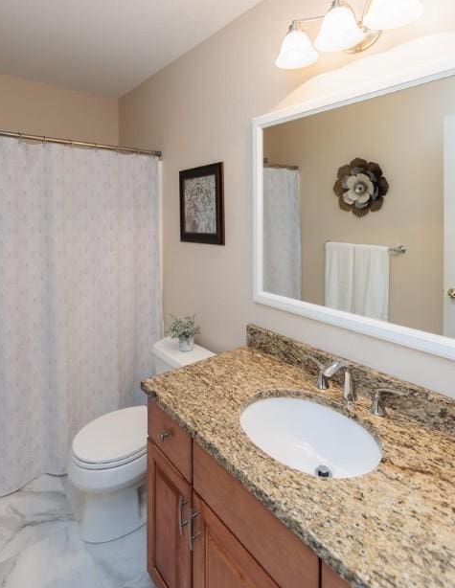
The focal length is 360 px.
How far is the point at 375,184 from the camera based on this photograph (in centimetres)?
113

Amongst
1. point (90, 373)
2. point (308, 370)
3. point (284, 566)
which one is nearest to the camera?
point (284, 566)

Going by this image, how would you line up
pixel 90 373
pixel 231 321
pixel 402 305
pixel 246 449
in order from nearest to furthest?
pixel 246 449
pixel 402 305
pixel 231 321
pixel 90 373

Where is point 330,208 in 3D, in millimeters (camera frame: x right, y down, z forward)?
(381, -317, 1283)

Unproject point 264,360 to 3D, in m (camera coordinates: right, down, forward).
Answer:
(0.15, 0.26, 1.45)

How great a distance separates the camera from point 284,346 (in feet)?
4.66

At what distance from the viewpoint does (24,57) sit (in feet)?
6.35

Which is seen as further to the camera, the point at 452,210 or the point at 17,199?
the point at 17,199

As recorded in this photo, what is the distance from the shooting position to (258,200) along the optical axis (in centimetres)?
150

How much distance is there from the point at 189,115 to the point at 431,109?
1.27 meters

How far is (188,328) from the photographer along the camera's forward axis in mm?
1872

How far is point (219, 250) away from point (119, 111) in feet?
5.42

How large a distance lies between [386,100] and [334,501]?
1.09 metres

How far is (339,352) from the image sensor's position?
1257 millimetres

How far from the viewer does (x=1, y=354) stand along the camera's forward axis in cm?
186

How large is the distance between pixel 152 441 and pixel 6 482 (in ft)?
3.96

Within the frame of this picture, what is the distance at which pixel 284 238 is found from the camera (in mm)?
1472

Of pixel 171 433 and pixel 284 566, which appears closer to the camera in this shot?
pixel 284 566

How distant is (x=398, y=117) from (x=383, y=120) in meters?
0.05

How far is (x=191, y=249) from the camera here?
79.0 inches

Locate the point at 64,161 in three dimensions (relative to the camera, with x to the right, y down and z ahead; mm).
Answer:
(-886, -727, 1916)

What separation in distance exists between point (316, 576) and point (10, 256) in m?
1.85

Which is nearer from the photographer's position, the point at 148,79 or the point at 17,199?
the point at 17,199
